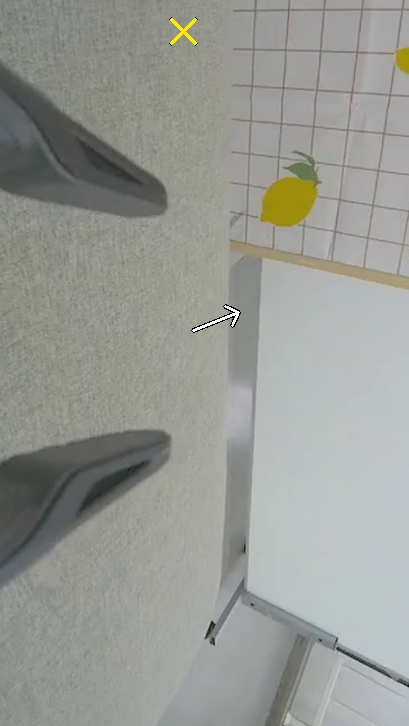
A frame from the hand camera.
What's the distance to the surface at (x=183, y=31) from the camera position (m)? 0.241 metres
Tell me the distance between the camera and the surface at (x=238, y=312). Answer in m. 1.212 metres
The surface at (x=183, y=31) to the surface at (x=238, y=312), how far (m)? 0.975 metres
